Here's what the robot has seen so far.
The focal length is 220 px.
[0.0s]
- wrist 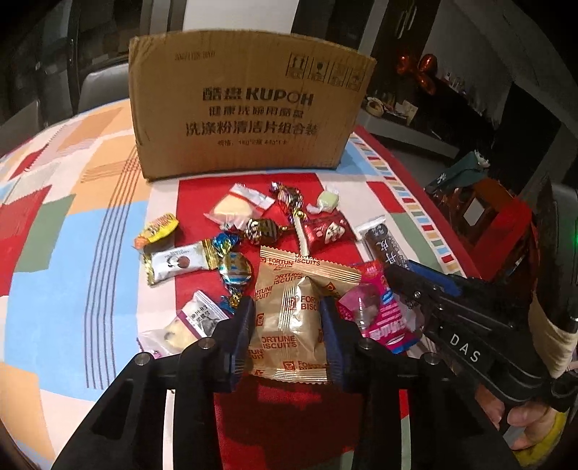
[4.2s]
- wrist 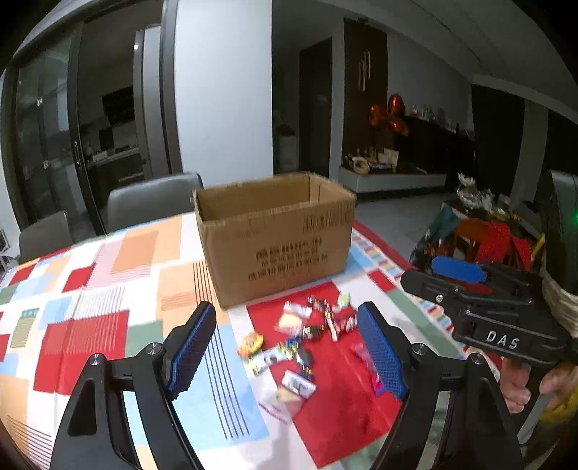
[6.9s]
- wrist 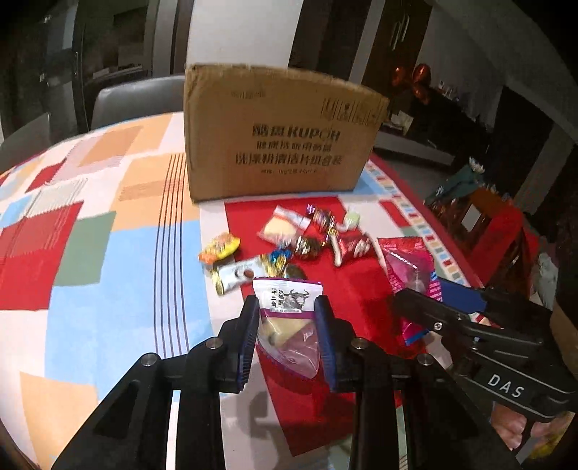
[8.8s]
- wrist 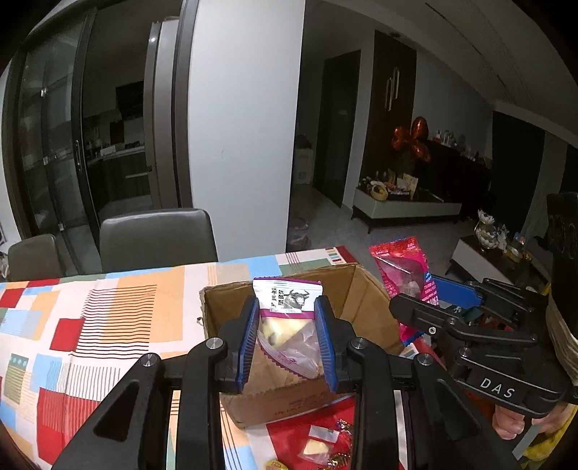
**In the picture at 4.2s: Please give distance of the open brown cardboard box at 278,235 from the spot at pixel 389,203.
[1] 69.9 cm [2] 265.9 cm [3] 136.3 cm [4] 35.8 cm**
2

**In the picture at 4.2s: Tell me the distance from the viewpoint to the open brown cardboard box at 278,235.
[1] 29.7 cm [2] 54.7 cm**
1

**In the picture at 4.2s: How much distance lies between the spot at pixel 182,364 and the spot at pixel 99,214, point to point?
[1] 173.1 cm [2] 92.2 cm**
1

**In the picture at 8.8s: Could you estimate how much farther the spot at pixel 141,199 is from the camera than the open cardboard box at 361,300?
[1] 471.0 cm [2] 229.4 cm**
2

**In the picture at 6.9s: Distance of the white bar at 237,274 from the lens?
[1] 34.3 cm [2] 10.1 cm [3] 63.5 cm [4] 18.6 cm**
4

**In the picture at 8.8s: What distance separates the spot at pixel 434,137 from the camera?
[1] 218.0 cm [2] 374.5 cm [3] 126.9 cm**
1

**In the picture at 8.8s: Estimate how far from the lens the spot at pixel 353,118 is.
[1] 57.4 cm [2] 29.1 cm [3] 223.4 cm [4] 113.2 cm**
3

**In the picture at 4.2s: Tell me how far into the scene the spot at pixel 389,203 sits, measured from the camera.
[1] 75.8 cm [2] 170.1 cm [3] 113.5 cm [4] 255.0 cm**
4

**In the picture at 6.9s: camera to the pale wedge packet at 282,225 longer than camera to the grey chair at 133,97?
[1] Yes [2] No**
2

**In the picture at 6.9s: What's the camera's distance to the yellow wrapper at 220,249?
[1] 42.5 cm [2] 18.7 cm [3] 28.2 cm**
2

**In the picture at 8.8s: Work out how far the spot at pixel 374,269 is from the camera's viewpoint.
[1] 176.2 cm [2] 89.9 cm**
1

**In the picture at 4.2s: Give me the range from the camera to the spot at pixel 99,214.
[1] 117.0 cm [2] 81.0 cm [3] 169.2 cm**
1

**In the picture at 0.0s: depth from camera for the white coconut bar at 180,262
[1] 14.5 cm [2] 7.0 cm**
1

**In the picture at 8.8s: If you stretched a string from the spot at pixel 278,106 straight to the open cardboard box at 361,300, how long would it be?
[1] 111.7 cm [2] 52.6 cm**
1

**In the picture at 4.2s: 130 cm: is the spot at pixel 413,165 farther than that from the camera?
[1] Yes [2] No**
1

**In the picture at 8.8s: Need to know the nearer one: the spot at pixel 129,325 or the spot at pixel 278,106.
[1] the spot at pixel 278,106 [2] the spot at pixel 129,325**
2

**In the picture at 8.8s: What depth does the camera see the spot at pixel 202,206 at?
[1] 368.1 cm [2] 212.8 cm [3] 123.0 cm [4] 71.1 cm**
3

